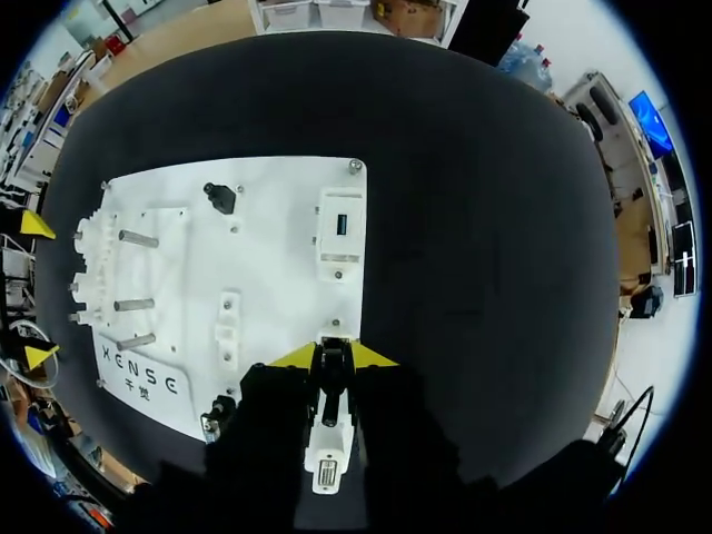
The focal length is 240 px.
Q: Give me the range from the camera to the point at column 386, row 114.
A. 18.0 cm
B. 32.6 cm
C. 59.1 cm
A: A. 18.0 cm
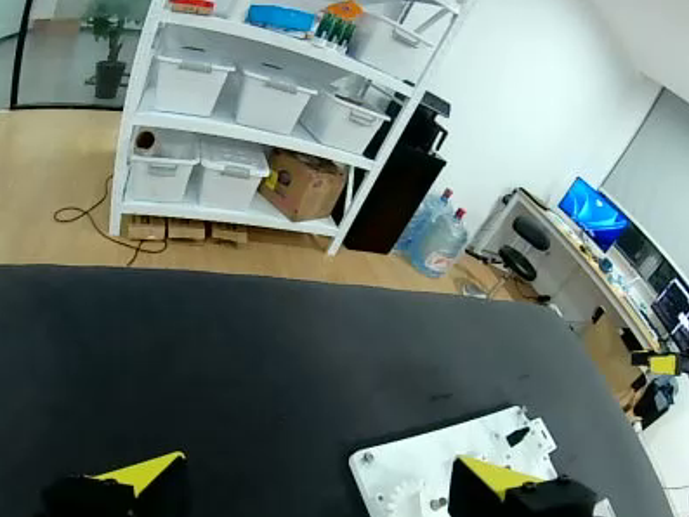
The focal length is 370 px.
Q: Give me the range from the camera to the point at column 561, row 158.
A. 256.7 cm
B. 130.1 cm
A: A. 256.7 cm
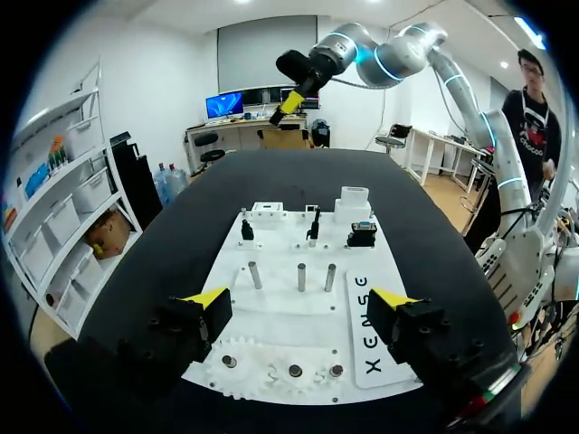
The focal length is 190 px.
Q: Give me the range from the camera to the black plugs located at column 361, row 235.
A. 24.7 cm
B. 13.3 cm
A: A. 24.7 cm
